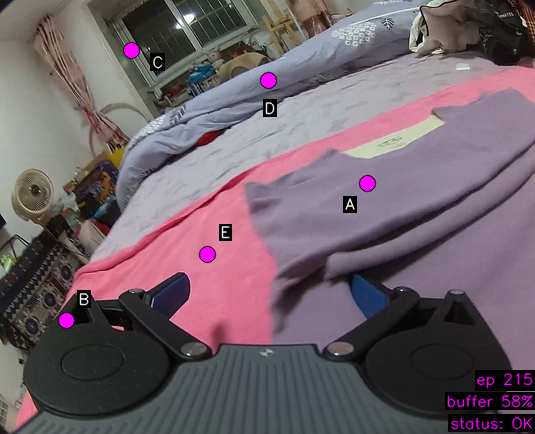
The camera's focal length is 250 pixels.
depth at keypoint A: 18.9 cm
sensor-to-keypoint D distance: 76.4 cm
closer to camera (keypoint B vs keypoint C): keypoint B
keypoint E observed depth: 24.5 cm
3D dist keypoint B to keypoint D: 86.9 cm
